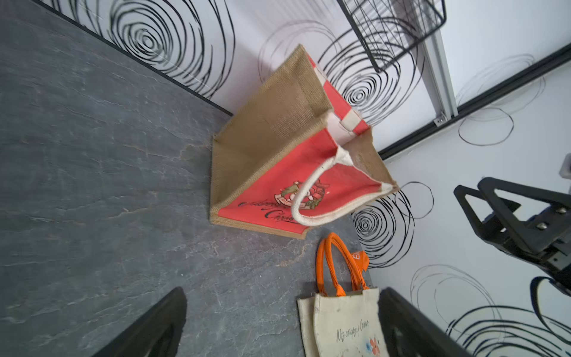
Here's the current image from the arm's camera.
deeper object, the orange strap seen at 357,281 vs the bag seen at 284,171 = the orange strap
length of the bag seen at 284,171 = 33 centimeters
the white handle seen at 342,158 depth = 24 centimeters
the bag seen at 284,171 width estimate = 24 centimeters
